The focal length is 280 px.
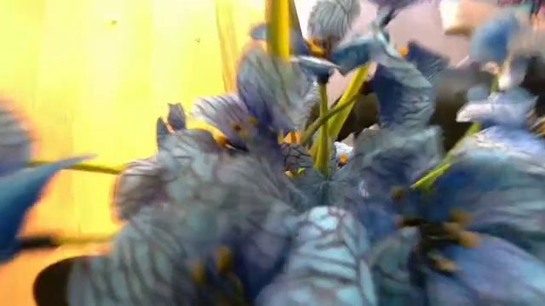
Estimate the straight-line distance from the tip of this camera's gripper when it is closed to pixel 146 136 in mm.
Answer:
285

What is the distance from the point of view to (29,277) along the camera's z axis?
0.28 metres

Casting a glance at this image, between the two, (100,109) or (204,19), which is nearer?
(100,109)

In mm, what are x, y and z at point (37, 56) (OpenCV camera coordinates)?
(-306, -128, 352)

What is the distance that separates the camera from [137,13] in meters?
0.39

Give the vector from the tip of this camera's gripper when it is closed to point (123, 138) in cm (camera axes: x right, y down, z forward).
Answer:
(-19.4, -4.1, 22.3)

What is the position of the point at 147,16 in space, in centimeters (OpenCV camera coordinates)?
(-18.1, -19.9, 38.9)

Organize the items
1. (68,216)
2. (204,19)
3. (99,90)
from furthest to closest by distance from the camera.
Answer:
(204,19) → (99,90) → (68,216)

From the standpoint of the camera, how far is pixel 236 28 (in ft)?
1.31

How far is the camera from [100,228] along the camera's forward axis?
299 millimetres

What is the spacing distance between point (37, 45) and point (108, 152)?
18.3 cm

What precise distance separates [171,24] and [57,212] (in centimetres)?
28.1

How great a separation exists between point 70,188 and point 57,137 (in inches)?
2.62

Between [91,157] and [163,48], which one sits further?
[163,48]

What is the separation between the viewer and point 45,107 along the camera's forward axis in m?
0.33

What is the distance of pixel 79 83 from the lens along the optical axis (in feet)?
1.14

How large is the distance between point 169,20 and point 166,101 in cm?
13.0

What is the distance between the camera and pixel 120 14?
1.265 ft

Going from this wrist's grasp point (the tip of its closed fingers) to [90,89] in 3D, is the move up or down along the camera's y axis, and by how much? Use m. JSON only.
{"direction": "up", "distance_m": 0.103}

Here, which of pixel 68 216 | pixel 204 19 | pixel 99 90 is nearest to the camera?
pixel 68 216

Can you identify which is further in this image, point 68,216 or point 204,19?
point 204,19

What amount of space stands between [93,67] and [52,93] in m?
0.06

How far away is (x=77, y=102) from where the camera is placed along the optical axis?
33.9 centimetres

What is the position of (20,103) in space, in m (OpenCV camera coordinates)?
(-0.309, -0.064, 0.331)

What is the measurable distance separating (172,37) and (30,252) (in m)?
0.30

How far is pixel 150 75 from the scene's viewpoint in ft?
1.19
